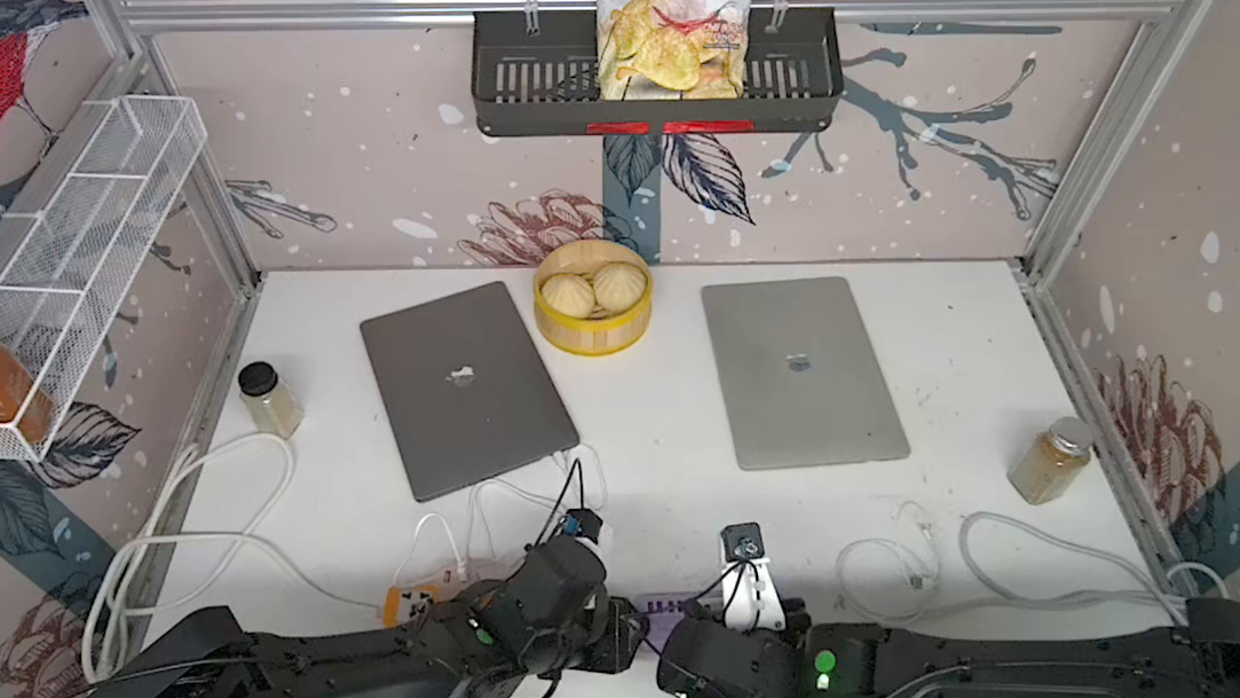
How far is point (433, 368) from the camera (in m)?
1.110
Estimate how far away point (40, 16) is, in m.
0.850
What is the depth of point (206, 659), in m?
0.460
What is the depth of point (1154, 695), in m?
0.453
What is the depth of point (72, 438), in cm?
89.3
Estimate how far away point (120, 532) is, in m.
0.961
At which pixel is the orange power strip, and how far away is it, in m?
(402, 598), 0.881 m
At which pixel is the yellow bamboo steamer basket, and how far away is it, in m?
(593, 297), 1.131 m
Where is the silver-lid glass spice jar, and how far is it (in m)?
(1050, 462), 0.927 m
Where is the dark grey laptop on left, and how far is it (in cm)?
(468, 398), 108.0 cm
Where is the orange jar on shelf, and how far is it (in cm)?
(13, 373), 64.7 cm
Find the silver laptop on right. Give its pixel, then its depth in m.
(800, 376), 1.091 m
